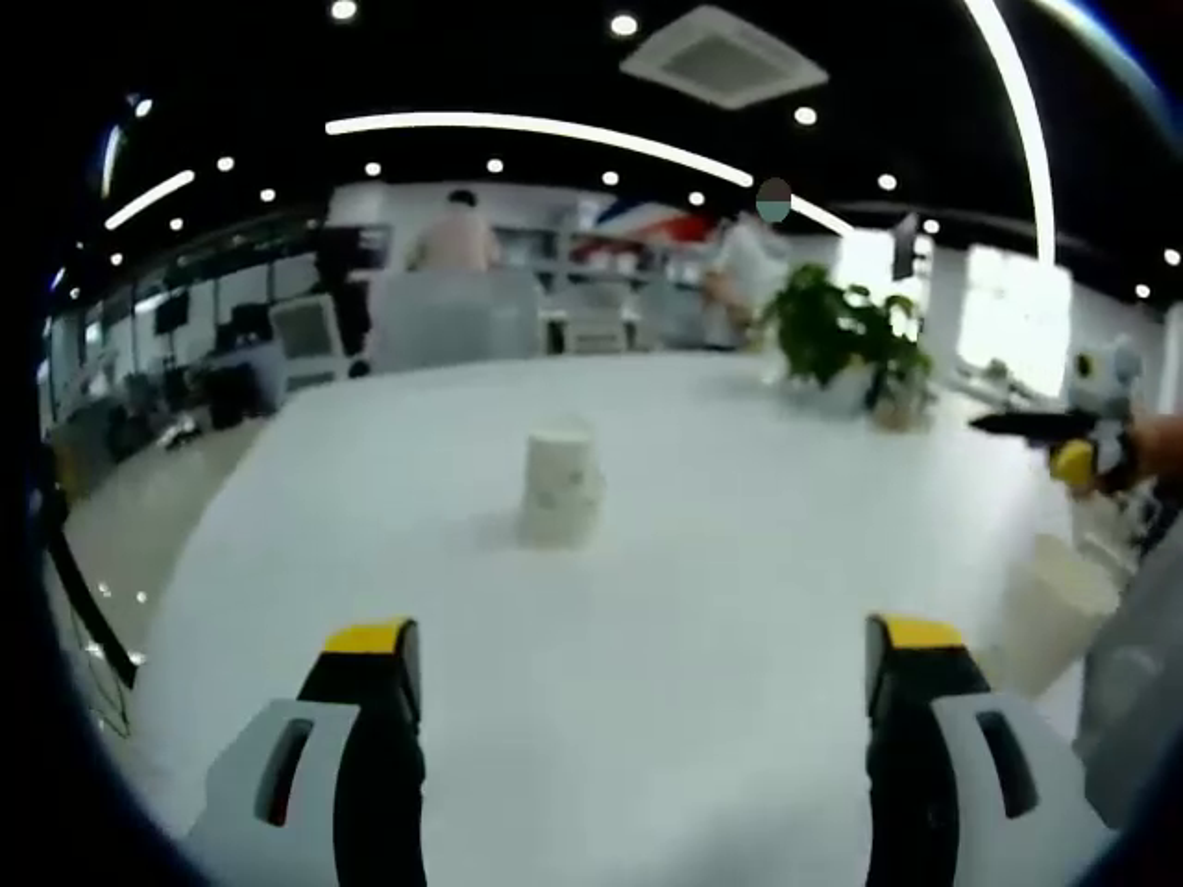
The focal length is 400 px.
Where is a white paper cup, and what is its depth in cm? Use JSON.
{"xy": [564, 481], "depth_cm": 27.6}
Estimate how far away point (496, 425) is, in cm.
52.9
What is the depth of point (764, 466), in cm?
45.7
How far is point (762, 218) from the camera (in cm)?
138.7
